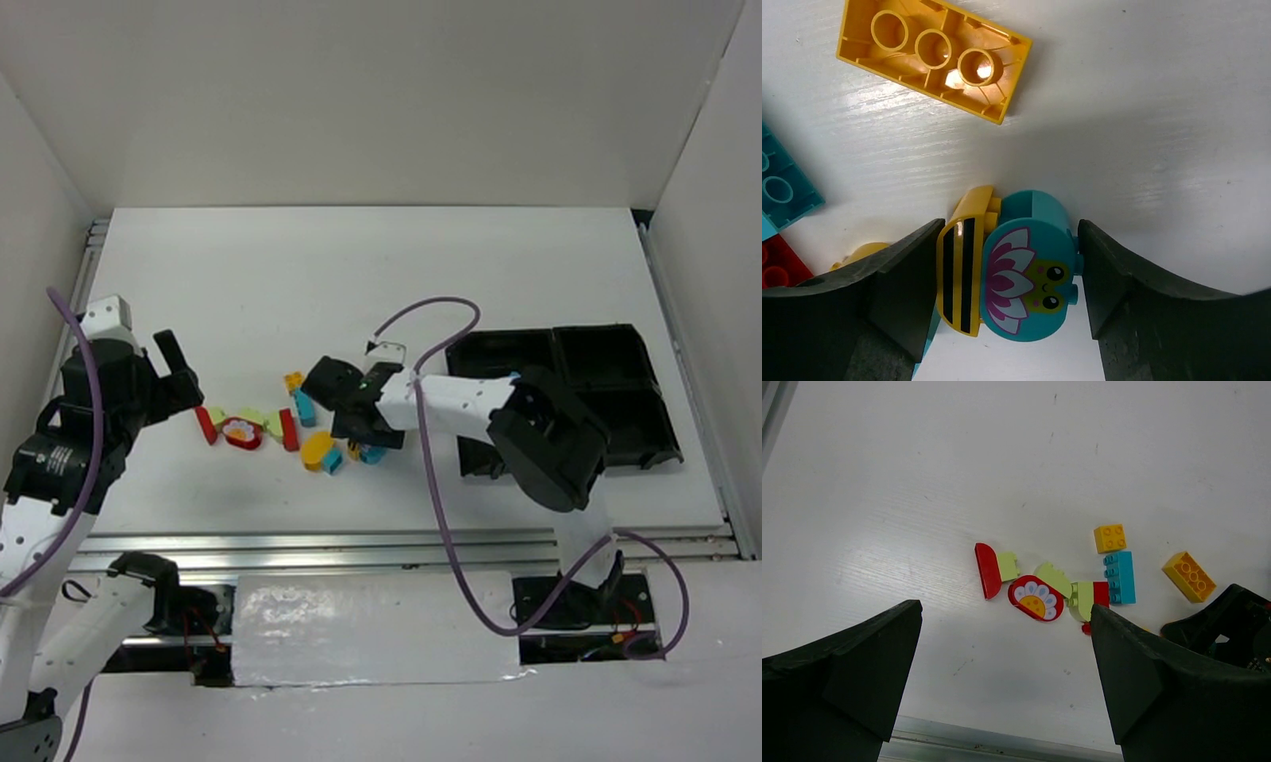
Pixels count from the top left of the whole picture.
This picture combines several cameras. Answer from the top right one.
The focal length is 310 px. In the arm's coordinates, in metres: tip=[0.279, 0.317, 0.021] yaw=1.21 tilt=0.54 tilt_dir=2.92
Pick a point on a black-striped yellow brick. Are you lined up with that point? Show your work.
Black-striped yellow brick: pixel (962, 274)
Where the gripper would land: (1011, 228)
Offset right in the picture ≈ -0.013 m
Offset up in the picture ≈ -0.002 m
Picture right, in the arm's axes = (cos(yaw), sin(yaw)) = (cos(1.21), sin(1.21)) = (0.353, 0.936)
Picture up, in the arm's axes = (-sin(yaw), cos(yaw)) = (-0.936, 0.353)
Move = offset right × picture right + offset up × picture up = -0.013 × (0.353, 0.936) + (-0.002) × (-0.936, 0.353) = (-0.003, -0.013) m
Goal = tip + move = (0.279, 0.317) + (-0.003, -0.013) = (0.276, 0.304) m
Distance to move = √((-0.003)² + (-0.013)²) = 0.013 m
Lined up (within 0.02 m)? 0.013 < 0.02, so yes
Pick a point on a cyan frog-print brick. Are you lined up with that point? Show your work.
Cyan frog-print brick: pixel (1032, 274)
Where the gripper would land: (1011, 228)
Offset right in the picture ≈ 0.013 m
Offset up in the picture ≈ 0.000 m
Picture right, in the arm's axes = (cos(yaw), sin(yaw)) = (cos(1.21), sin(1.21)) = (0.353, 0.936)
Picture up, in the arm's axes = (-sin(yaw), cos(yaw)) = (-0.936, 0.353)
Move = offset right × picture right + offset up × picture up = 0.013 × (0.353, 0.936) + 0.000 × (-0.936, 0.353) = (0.005, 0.012) m
Goal = tip + move = (0.279, 0.317) + (0.005, 0.012) = (0.284, 0.329) m
Distance to move = √(0.005² + 0.012²) = 0.013 m
Lined up (within 0.02 m)? 0.013 < 0.02, so yes
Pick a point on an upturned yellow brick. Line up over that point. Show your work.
Upturned yellow brick: pixel (935, 58)
Where the gripper would land: (1011, 228)
Offset right in the picture ≈ -0.027 m
Offset up in the picture ≈ 0.075 m
Picture right, in the arm's axes = (cos(yaw), sin(yaw)) = (cos(1.21), sin(1.21)) = (0.353, 0.936)
Picture up, in the arm's axes = (-sin(yaw), cos(yaw)) = (-0.936, 0.353)
Move = offset right × picture right + offset up × picture up = -0.027 × (0.353, 0.936) + 0.075 × (-0.936, 0.353) = (-0.080, 0.001) m
Goal = tip + move = (0.279, 0.317) + (-0.080, 0.001) = (0.199, 0.318) m
Distance to move = √((-0.080)² + 0.001²) = 0.080 m
Lined up before the move (within 0.02 m)? 0.080 ≥ 0.02, so no
